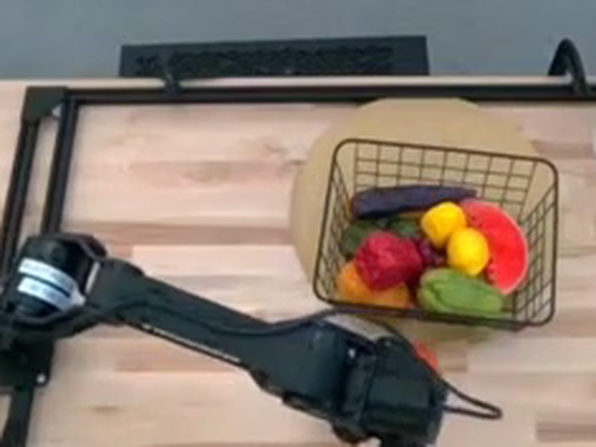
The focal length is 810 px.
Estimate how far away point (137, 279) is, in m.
0.676
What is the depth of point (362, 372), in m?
0.738
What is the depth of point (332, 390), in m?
0.706
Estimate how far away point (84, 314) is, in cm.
66.3
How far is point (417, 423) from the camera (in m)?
0.728
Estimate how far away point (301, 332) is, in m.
0.710
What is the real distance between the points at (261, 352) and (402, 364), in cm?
20.4
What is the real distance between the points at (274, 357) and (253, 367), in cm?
2.0
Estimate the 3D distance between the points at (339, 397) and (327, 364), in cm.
6.6
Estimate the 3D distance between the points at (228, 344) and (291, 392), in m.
0.068
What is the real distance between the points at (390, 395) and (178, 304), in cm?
20.8
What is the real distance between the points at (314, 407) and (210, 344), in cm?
10.6
